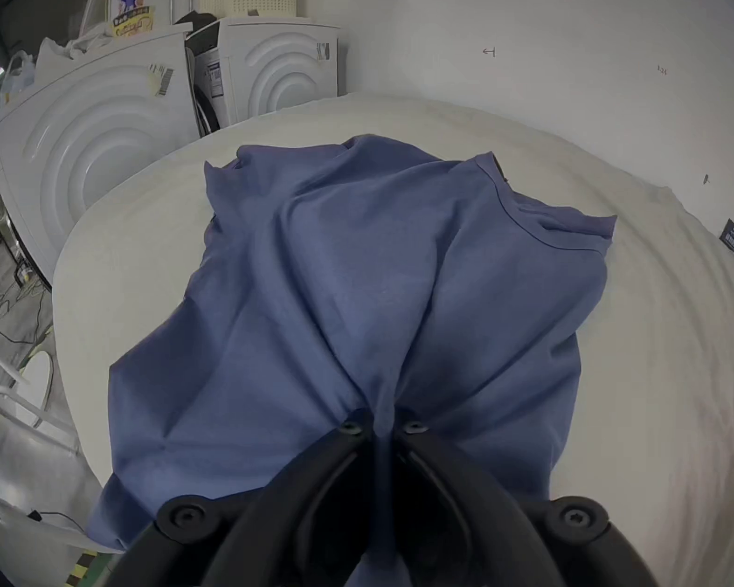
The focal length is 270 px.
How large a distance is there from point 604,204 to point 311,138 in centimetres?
45.0

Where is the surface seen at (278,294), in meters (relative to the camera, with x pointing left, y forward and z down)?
(0.050, 0.145, 0.001)

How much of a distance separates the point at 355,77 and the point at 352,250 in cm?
126.5

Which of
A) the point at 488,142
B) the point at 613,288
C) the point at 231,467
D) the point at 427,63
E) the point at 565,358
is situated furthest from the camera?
the point at 427,63

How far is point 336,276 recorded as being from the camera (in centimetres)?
14.5

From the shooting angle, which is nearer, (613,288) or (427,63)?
(613,288)

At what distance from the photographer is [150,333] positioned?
135 millimetres

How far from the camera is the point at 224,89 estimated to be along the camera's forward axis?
54.1cm

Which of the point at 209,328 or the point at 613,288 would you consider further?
the point at 613,288

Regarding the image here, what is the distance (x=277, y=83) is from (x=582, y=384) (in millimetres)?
1032

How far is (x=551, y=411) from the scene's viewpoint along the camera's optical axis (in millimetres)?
103

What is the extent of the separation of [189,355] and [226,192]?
168 mm

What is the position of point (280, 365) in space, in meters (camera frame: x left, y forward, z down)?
(0.043, 0.123, 0.035)

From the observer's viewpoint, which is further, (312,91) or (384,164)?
(312,91)

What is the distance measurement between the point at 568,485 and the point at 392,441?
95 mm

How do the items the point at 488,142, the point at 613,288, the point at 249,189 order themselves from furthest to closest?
the point at 488,142
the point at 249,189
the point at 613,288

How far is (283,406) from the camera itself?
111 millimetres

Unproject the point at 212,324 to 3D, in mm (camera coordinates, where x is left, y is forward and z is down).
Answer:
(91, 139, 18)

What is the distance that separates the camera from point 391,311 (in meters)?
0.131

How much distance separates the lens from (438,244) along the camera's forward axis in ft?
0.544

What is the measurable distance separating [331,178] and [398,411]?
0.195 metres

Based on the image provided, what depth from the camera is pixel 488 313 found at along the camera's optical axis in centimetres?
13.7

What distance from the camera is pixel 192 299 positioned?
0.487 ft
